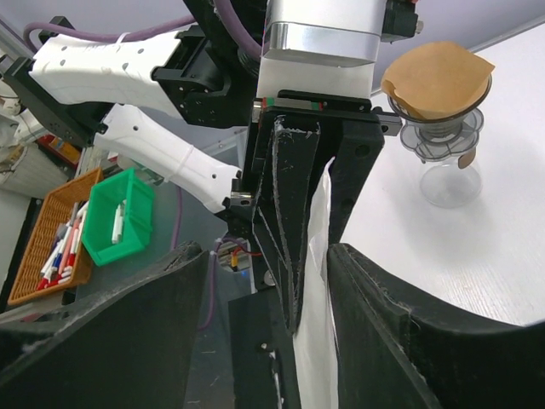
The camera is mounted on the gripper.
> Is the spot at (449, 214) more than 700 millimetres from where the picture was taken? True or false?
false
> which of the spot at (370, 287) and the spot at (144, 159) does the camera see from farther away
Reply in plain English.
The spot at (144, 159), it's more distant.
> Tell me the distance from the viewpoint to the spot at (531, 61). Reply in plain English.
The camera is 615 millimetres from the spot at (531, 61).
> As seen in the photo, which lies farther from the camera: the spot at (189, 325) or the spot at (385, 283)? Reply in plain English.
Looks like the spot at (189, 325).
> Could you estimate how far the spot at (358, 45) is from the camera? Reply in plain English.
Around 138 millimetres.
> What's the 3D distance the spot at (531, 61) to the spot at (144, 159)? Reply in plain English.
Roughly 650 millimetres.
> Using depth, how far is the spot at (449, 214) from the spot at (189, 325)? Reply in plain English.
Close to 509 millimetres.
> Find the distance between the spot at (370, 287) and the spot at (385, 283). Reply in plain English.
Somewhere around 5 millimetres.
